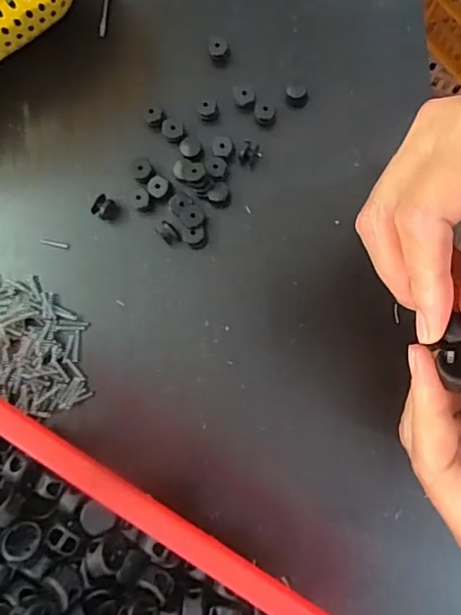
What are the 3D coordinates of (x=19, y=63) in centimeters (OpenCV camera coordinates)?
(-13.5, -15.8, 32.8)

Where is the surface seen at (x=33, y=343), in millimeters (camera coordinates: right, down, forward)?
(-112, 18, 312)

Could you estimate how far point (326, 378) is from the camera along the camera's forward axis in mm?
302

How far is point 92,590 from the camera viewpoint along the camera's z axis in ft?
0.850

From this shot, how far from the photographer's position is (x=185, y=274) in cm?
31.2

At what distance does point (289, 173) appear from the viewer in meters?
0.311

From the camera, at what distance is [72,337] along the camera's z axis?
315mm

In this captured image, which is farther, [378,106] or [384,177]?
[378,106]

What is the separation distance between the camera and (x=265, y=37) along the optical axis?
315 millimetres

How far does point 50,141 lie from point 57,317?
4.36 inches

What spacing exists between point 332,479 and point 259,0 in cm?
30.4

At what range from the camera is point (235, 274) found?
0.310 m

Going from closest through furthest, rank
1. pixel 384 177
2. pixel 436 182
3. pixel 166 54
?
1. pixel 436 182
2. pixel 384 177
3. pixel 166 54

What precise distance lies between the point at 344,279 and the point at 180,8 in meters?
0.209

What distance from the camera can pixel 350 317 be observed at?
0.301m

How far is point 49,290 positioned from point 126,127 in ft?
0.360

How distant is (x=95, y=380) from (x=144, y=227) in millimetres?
94

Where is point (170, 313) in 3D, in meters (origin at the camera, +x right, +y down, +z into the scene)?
(-0.035, 0.002, 0.311)

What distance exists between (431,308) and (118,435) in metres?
0.202

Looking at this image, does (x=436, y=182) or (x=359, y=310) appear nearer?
(x=436, y=182)

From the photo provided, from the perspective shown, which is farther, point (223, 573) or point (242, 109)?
point (242, 109)

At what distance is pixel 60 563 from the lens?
0.841 feet

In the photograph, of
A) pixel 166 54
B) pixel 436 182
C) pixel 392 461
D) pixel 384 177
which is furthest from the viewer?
pixel 166 54
